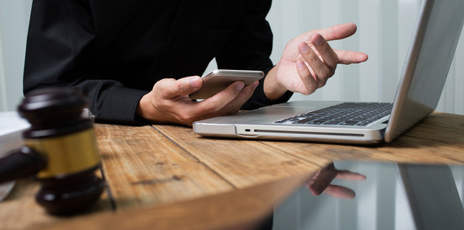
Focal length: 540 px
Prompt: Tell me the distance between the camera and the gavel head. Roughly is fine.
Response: 16 inches

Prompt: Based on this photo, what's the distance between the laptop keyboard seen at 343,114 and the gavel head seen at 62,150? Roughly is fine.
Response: 15 inches

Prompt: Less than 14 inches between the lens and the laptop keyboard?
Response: Nope

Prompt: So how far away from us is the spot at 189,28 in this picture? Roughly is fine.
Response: 39 inches

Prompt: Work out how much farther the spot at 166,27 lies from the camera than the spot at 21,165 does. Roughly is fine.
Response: 23 inches

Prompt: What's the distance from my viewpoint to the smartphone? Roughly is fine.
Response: 28 inches

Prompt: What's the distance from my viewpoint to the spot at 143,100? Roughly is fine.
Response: 31 inches

